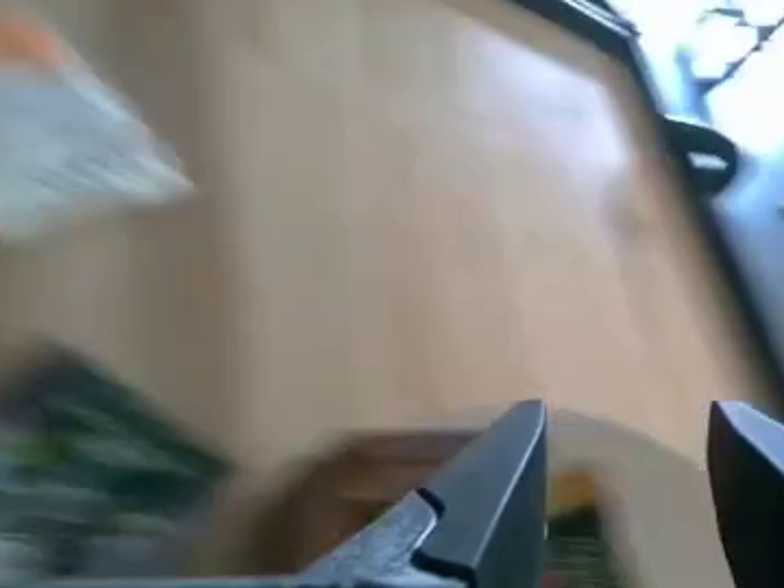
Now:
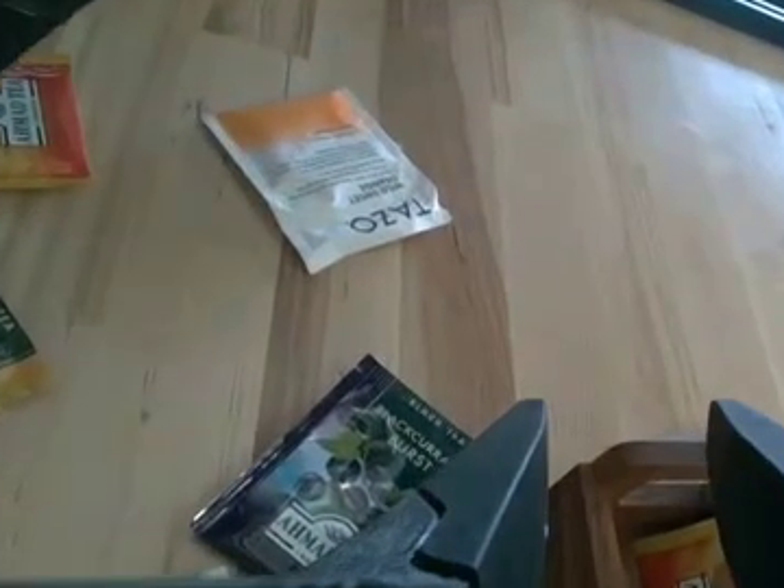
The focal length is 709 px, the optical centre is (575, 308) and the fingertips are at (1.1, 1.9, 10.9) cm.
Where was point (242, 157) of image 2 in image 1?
out of view
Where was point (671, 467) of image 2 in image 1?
[408, 462]
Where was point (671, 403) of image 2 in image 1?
[433, 395]
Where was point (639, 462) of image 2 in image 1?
[371, 459]
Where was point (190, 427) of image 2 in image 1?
out of view
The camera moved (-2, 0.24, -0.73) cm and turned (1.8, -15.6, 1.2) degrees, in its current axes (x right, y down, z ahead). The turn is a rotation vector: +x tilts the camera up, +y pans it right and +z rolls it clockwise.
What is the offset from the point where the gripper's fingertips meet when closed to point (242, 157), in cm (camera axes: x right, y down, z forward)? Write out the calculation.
Match in image 1: out of view, so can't triangulate
Estimated depth: about 27.0 cm
Right of the camera = (x - centre x) * depth / focal length = (242 - 575) * 27.0 / 709 = -12.7 cm
Down from the camera = (y - centre y) * depth / focal length = (157 - 308) * 27.0 / 709 = -5.8 cm
From the fingertips = (right, down, depth) - fingertips = (-12.7, -5.8, 27.0) - (1.1, 1.9, 10.9) = (-13.8, -7.7, 16.1) cm
Between the fingers? no
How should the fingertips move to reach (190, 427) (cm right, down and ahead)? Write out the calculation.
Match in image 1: out of view, so can't triangulate
Estimated depth: about 20.9 cm
Right of the camera: about -11.5 cm
Down from the camera: about 3.6 cm
From the fingertips = (right, down, depth) - fingertips = (-11.5, 3.6, 20.9) - (1.1, 1.9, 10.9) = (-12.6, 1.7, 10.0) cm
Between the fingers? no
